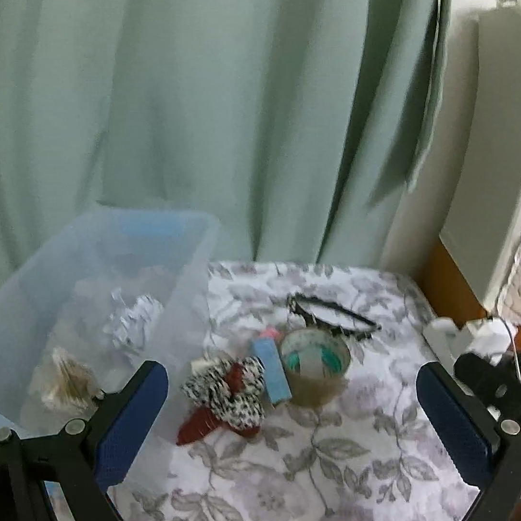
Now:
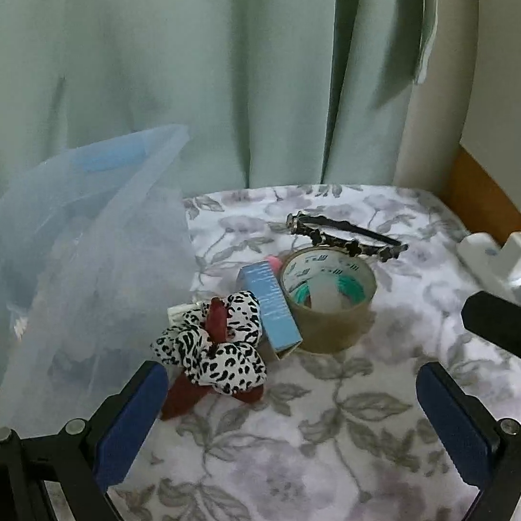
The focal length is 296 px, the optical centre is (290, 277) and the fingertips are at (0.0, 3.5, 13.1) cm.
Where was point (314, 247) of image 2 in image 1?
[306, 327]
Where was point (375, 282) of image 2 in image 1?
[350, 358]
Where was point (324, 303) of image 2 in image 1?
[310, 370]
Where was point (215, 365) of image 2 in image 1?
[234, 408]
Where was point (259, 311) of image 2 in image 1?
[263, 373]
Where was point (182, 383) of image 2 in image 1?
[198, 418]
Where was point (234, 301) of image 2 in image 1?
[246, 364]
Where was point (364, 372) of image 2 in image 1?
[335, 423]
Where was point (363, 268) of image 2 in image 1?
[342, 346]
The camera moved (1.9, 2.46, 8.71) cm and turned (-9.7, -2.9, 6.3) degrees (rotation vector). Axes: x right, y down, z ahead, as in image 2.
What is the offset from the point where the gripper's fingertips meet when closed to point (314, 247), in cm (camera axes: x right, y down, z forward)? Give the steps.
In image 1: (306, 327)
Lens distortion: small
Corrected for the turn = (306, 327) rotated by (9.7, 2.9, -6.3) degrees = (323, 274)
Shift in y = 274 - 247 = 27 px
Pixels from centre = 274 - 277 = -3 px
Depth = (focal length × move down - pixels from centre × move ahead) / shift = (296 × 2.46 - (-3) × 8.71) / 27 = (728.16 - (-26.13)) / 27 = 754.29 / 27 = 27.9 cm
Right of the camera = (x - centre x) × depth / focal length = (314 - 290) × 27.9 / 296 = 2.3 cm
Down from the camera = (y - centre y) × depth / focal length = (247 - 277) × 27.9 / 296 = -2.8 cm
From the fingertips = (right, down, depth) - fingertips = (2.3, -2.8, 27.9) - (0.0, 3.5, 13.1) = (2.3, -6.3, 14.8) cm
Would closing now pinch that exact spot? no
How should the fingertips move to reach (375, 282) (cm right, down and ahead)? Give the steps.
In image 1: (350, 358)
Lens distortion: too large to triangulate
Depth ≈ 25.1 cm
Right of the camera ≈ 7.5 cm
Down from the camera ≈ 0.4 cm
From the fingertips = (right, down, depth) - fingertips = (7.5, 0.4, 25.1) - (0.0, 3.5, 13.1) = (7.5, -3.1, 12.0) cm
Would closing now pinch that exact spot? no
